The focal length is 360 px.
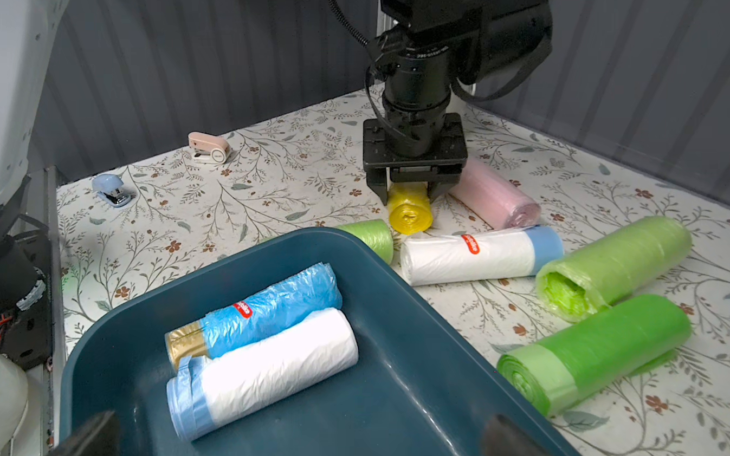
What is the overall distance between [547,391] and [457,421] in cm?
6.4

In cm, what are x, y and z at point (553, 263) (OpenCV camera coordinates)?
(16.5, 3.0, 36.4)

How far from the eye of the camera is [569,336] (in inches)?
12.24

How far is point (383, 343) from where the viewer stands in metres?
0.325

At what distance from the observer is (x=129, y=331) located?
26.5 centimetres

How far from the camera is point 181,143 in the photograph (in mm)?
699

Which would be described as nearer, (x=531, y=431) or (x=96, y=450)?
(x=96, y=450)

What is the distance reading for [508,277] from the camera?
1.302 ft

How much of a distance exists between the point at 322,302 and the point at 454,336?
0.112 metres

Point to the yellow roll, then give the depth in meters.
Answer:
(411, 206), 0.426 meters

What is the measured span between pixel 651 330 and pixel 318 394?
0.853 feet

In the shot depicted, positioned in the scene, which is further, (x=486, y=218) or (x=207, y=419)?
(x=486, y=218)

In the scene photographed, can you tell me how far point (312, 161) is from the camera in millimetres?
580

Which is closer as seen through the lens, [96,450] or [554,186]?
[96,450]

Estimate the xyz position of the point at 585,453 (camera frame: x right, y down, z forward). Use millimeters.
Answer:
(151, 148, 287)

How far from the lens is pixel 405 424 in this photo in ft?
0.930

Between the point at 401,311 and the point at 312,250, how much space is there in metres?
0.097

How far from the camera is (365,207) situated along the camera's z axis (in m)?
0.491
